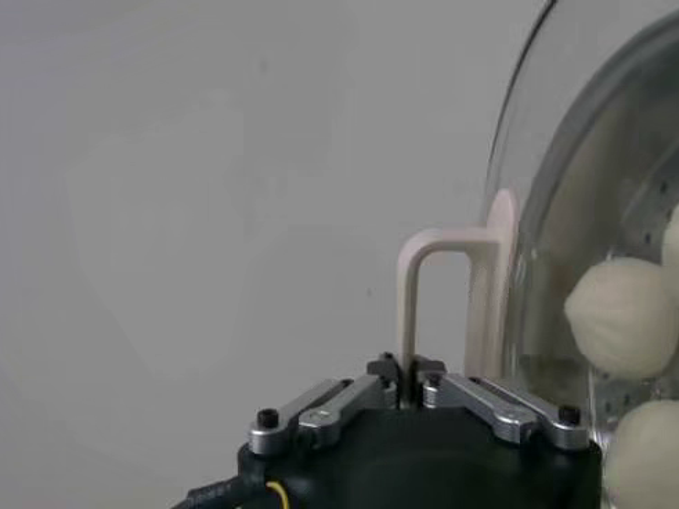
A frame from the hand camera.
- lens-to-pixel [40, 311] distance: 56.9cm.
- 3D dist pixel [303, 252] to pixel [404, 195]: 12.9cm.
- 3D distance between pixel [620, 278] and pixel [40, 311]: 61.0cm.
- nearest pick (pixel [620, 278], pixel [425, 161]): Pixel [620, 278].
